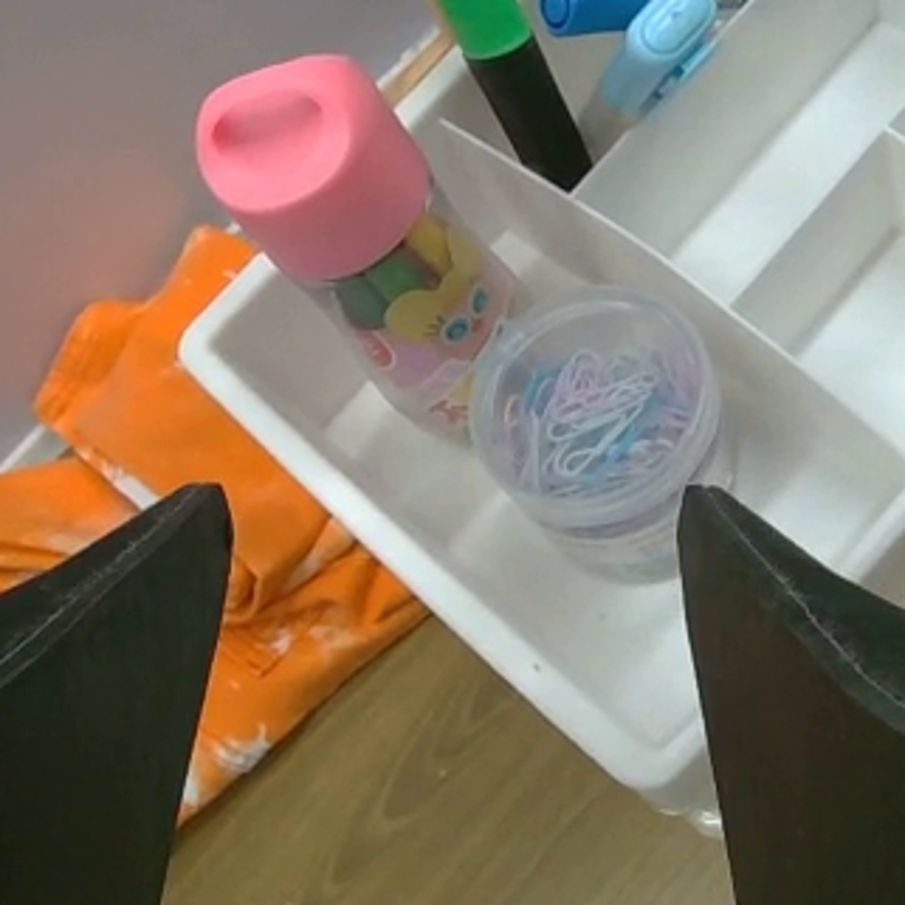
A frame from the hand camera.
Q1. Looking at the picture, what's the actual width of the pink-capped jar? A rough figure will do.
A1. 4 cm

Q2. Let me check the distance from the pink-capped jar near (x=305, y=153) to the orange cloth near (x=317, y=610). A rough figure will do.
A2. 34 cm

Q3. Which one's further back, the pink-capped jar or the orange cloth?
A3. The orange cloth

